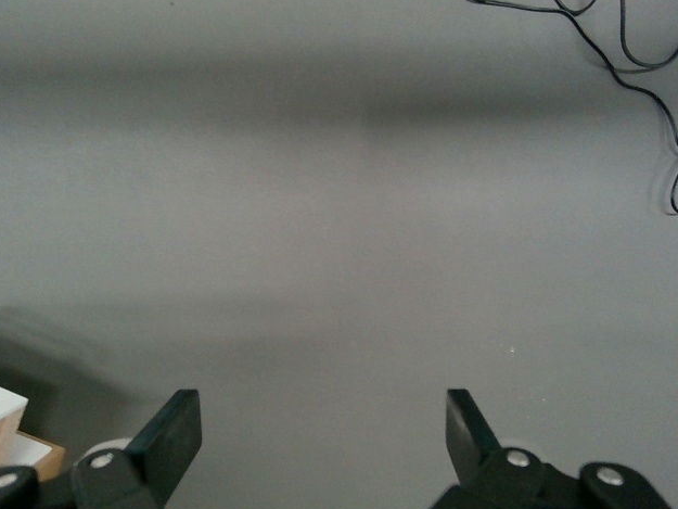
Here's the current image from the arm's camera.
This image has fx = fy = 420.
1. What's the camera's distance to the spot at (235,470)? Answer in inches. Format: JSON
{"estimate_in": 25.5}
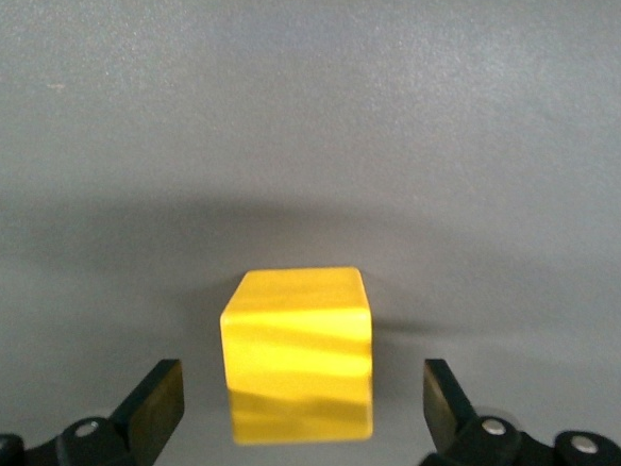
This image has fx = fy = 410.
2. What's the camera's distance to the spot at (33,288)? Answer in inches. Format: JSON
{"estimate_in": 7.4}
